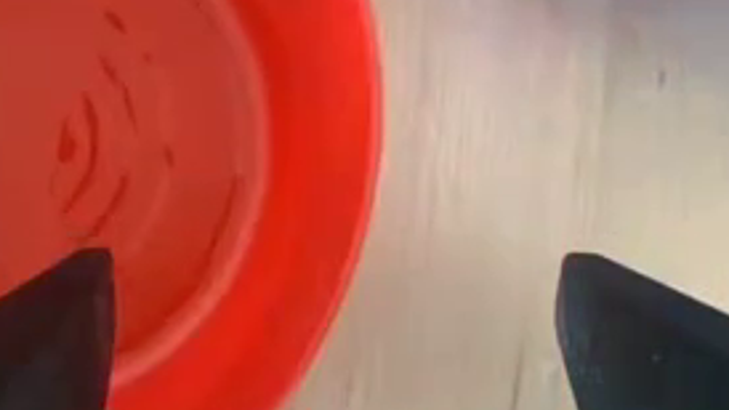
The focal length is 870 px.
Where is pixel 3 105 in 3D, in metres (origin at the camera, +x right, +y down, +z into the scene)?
(-0.075, -0.021, 0.174)

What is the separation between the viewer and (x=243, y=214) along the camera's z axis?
17.2 centimetres

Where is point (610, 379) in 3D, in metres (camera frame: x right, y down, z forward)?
(0.026, 0.019, 0.099)

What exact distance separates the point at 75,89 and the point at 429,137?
0.074 metres

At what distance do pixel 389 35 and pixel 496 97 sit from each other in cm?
2.5

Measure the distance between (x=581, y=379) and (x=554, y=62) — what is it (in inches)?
3.69

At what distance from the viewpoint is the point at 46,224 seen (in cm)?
17.1

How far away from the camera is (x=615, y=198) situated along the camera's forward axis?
0.181 meters

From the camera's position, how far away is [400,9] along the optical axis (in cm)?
18.5

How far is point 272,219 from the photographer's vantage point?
0.166 meters

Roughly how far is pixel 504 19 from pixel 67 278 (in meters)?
0.121

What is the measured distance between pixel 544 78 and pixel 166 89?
0.078 m

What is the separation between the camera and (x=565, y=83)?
184mm

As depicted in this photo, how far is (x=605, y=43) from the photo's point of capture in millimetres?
186

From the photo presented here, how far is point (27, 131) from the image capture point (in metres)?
0.173

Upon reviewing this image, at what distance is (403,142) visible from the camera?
180 mm

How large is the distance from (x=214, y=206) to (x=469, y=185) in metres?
0.052

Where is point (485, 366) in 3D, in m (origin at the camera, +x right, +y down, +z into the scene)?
(0.023, 0.031, 0.173)
